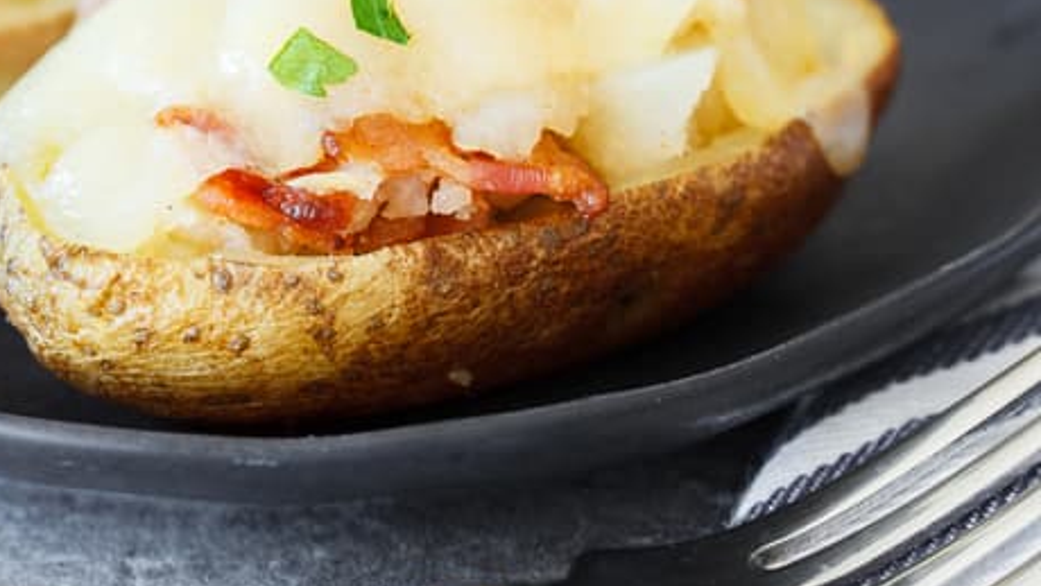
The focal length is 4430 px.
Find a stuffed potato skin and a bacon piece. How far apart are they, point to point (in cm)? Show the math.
Stuffed potato skin: pixel (419, 288), depth: about 45.8 cm
Bacon piece: pixel (394, 159), depth: about 46.3 cm
Gap in the image plane: about 1.3 cm
Depth gap = 46.3 - 45.8 = 0.5 cm
Straight-line distance = sqrt(gap in the image plane^2 + depth gap^2) = sqrt(1.3^2 + 0.5^2) = 1.4 cm
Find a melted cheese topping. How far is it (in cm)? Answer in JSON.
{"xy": [465, 59], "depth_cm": 46.7}
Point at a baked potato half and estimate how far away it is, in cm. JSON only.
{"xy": [424, 148], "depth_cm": 46.5}
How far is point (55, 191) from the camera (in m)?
0.470
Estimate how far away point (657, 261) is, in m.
0.471
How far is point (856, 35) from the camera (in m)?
0.504
